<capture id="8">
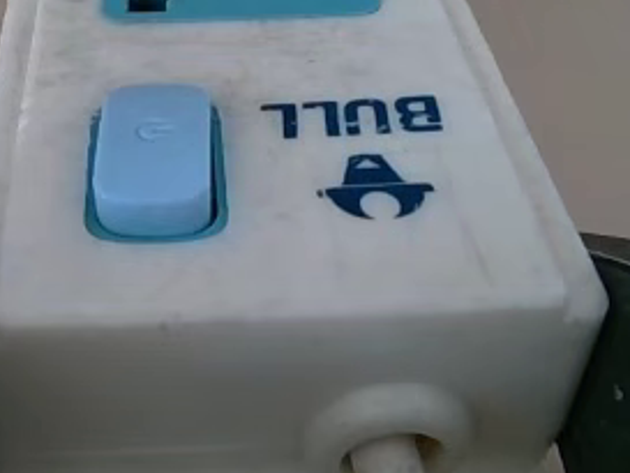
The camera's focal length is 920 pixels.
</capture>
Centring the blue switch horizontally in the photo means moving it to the right.
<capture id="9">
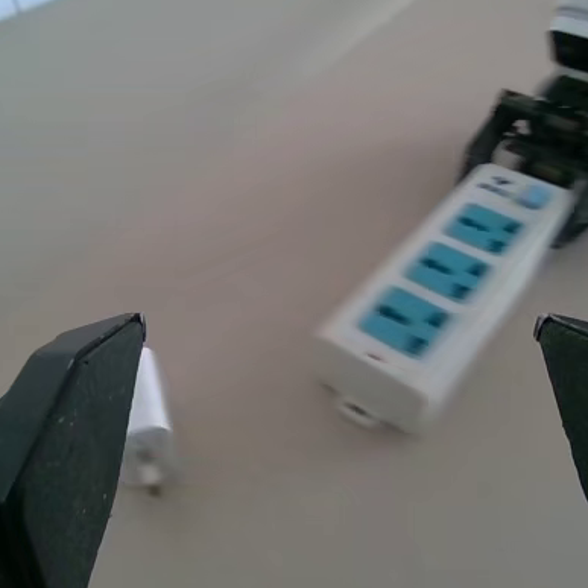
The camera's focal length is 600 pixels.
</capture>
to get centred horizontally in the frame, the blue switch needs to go left.
